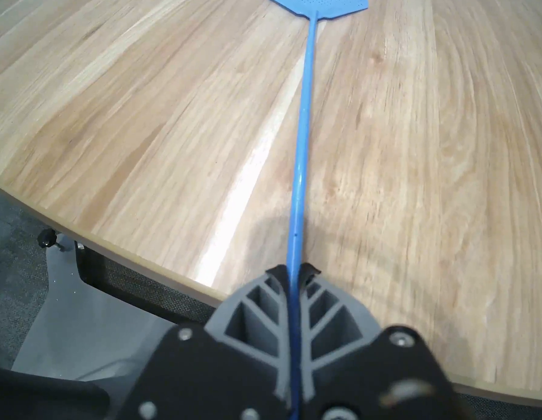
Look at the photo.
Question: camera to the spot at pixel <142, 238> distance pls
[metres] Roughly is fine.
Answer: 0.14 m.

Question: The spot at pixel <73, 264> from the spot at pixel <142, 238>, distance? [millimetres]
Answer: 887 mm.

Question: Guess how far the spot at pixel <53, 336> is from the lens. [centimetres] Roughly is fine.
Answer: 74 cm.

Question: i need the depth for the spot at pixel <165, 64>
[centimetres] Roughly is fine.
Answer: 22 cm.

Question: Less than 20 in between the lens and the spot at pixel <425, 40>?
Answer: Yes.

